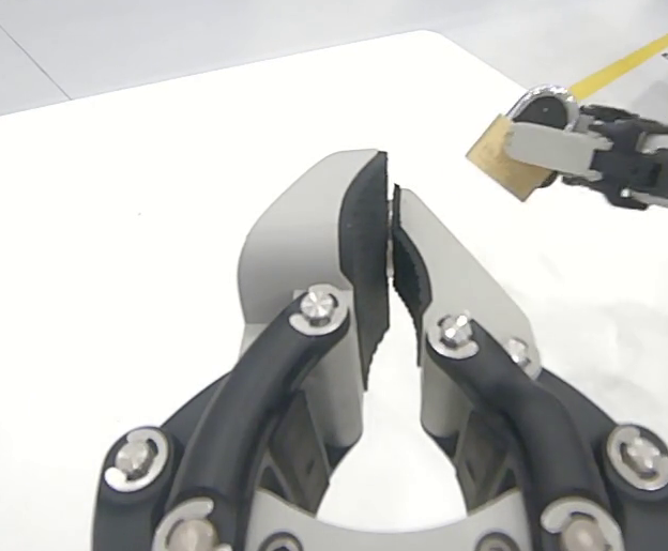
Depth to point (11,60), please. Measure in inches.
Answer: about 56.5 inches
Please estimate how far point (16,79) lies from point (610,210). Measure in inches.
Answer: about 59.2 inches
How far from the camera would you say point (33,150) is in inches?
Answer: about 16.5 inches
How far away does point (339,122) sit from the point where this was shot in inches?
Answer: about 21.2 inches
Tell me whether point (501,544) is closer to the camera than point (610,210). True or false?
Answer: true
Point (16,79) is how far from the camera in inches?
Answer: about 54.8 inches
